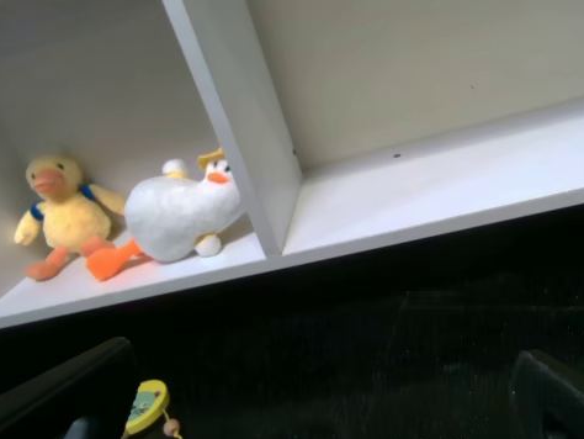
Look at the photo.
Interpolating halfway from the yellow duck plush at [73, 216] toward the white goose plush at [179, 210], is the new point to the left or right of where you started?
A) right
B) left
Answer: A
Which direction, left or right, in the image should the white goose plush at [179, 210] be carried to place it onto the yellow duck plush at [73, 216]?
A) right
B) left
Answer: B
